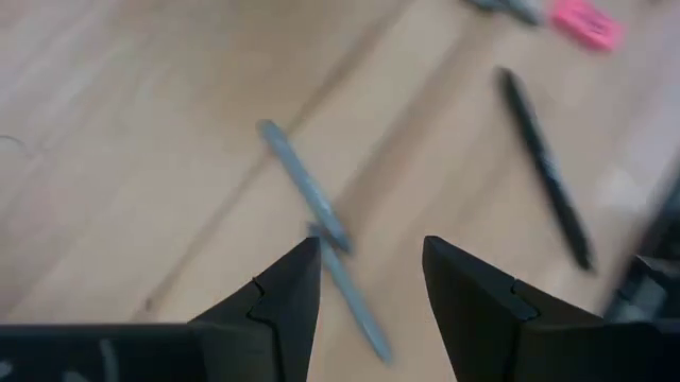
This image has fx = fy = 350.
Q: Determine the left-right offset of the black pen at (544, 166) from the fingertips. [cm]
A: 12.2cm right
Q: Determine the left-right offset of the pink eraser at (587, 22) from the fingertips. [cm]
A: 16.4cm right
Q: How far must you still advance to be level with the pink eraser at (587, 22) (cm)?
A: About 17.5cm
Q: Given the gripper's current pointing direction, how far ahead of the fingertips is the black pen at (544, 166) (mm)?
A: About 121mm
